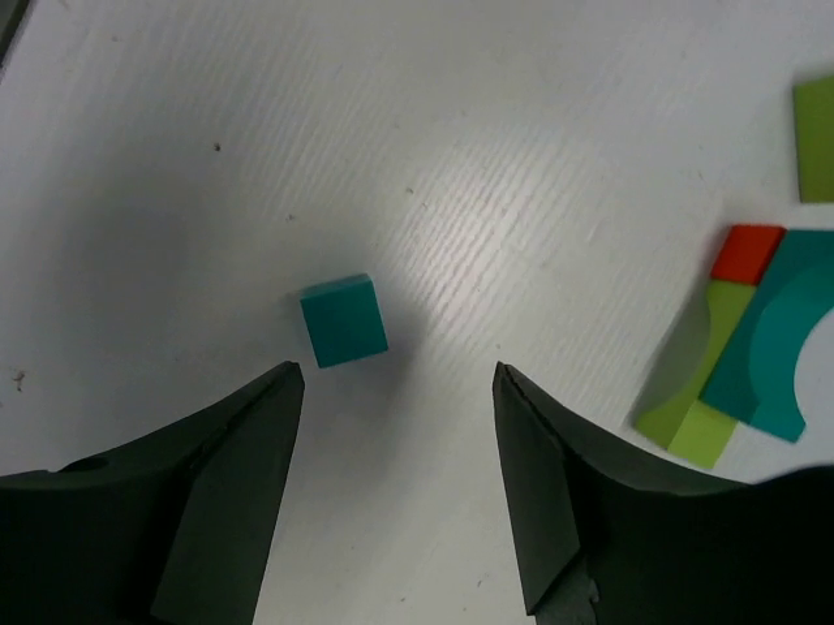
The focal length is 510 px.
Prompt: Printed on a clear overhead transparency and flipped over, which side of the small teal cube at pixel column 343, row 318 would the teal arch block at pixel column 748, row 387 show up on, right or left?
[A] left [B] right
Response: [A]

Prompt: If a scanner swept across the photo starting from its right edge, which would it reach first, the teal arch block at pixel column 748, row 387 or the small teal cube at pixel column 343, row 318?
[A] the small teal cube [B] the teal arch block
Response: [B]

